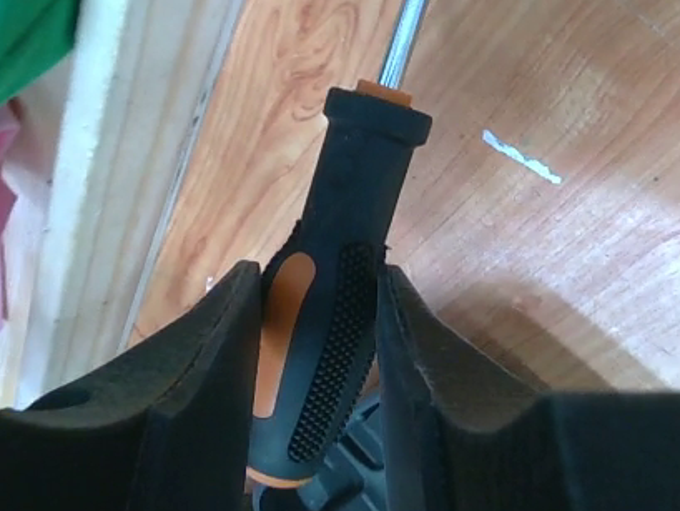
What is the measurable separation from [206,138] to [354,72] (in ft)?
0.25

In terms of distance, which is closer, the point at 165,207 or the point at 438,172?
the point at 438,172

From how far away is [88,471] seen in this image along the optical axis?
0.170ft

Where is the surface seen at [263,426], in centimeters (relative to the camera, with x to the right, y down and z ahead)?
(-1.7, 3.7, 14.6)

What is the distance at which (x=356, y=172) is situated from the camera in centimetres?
13.6

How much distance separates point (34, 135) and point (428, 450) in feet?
0.95

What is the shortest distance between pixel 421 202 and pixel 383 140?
76 mm

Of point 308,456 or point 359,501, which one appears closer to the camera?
point 308,456

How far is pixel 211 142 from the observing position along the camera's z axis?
249 mm

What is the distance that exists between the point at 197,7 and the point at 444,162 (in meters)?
0.09

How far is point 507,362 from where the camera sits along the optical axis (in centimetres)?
21.7

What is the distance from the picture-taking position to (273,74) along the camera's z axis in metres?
0.22

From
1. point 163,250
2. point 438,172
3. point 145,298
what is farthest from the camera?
point 145,298

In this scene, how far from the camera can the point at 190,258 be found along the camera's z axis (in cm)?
28.7

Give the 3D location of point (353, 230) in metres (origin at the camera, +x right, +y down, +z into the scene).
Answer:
(0.003, -0.006, 0.138)

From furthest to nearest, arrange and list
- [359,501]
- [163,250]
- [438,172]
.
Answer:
[163,250], [359,501], [438,172]

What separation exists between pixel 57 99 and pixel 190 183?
0.249 feet

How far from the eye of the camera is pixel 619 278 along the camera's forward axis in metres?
0.18

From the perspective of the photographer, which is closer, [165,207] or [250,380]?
[250,380]

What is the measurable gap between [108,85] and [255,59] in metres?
0.05

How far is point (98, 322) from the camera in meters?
0.30

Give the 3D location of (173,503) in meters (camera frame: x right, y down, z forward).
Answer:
(-0.019, 0.028, 0.076)

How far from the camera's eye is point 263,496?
275 mm
